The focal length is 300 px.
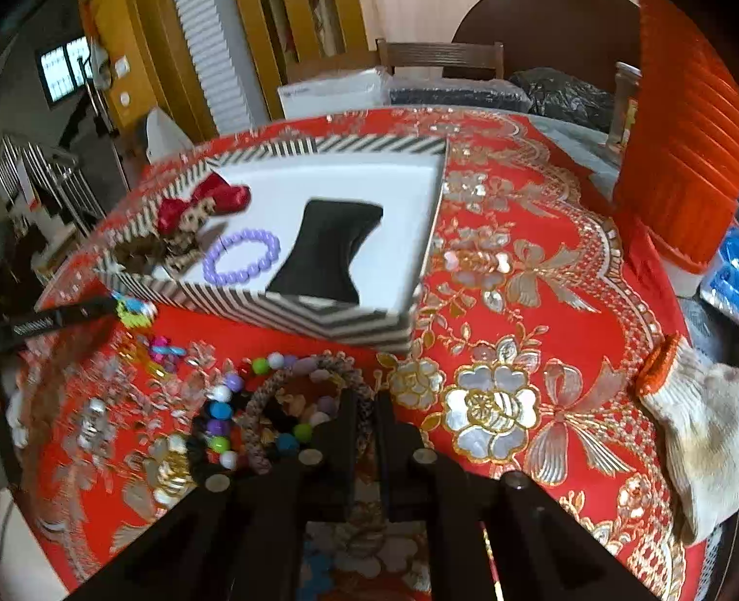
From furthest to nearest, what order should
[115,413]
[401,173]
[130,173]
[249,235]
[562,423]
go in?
[130,173], [401,173], [249,235], [115,413], [562,423]

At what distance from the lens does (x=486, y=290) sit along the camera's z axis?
177 millimetres

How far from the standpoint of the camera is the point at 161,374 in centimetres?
16.3

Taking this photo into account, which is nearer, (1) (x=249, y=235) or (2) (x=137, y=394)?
(2) (x=137, y=394)

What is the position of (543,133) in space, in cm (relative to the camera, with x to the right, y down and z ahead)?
(30.5, -29.7, 39.5)

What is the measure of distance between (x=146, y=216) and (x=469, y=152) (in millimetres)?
403

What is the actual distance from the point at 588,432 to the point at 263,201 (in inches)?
12.93

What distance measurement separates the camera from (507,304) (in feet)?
0.552

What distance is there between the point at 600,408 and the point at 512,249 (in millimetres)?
127

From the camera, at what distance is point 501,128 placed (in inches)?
15.31

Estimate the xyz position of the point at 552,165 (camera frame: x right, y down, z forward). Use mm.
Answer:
(226, -170, 291)

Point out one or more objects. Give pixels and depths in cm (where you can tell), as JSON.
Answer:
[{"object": "orange ribbed container", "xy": [685, 134]}, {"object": "white glove", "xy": [703, 426]}, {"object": "black-and-white striped box", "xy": [324, 323], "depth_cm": 14.8}, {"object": "purple bead bracelet", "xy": [241, 259]}, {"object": "black pouch", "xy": [324, 251], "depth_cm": 16.3}, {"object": "braided beige bracelet", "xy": [275, 402]}]

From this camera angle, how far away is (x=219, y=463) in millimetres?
117

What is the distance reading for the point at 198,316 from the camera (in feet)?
0.635

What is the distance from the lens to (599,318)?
5.93 inches

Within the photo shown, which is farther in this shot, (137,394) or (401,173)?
(401,173)

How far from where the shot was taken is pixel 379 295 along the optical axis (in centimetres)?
18.3

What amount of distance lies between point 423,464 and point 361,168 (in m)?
0.298
